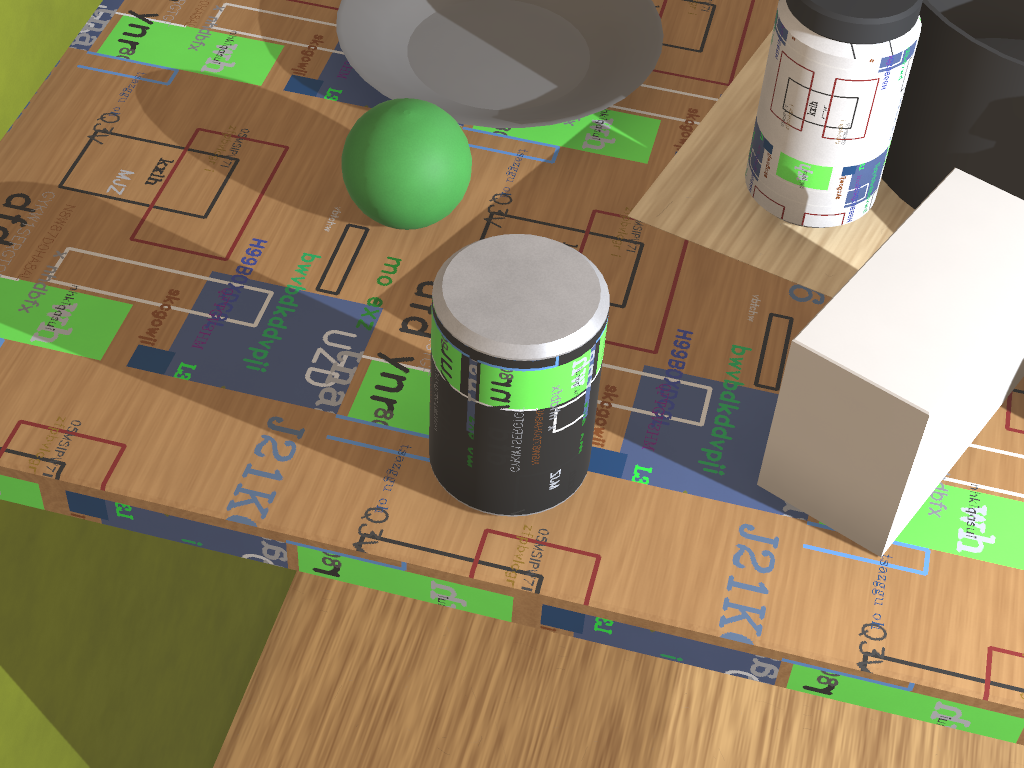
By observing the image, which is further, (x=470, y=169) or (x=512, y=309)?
(x=470, y=169)

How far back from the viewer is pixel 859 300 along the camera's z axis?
2.416 feet

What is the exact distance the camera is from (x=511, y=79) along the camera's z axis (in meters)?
0.98

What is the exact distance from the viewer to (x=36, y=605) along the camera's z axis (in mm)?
1123

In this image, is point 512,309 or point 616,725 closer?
point 512,309

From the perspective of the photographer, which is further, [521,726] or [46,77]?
[521,726]

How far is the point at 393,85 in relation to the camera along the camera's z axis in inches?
37.45

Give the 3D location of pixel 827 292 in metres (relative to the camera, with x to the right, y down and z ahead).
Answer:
(0.161, -0.047, 0.879)

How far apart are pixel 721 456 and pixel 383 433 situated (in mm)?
158

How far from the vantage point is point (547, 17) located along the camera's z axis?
1.02m

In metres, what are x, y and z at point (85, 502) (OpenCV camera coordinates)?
(-0.194, 0.054, 0.782)

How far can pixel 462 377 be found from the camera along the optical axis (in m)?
0.71

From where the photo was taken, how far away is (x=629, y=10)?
100.7 centimetres

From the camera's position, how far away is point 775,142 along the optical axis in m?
0.88

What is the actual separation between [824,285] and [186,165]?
1.128ft

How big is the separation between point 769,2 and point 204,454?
1.570 ft

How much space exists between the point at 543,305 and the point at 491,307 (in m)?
0.02
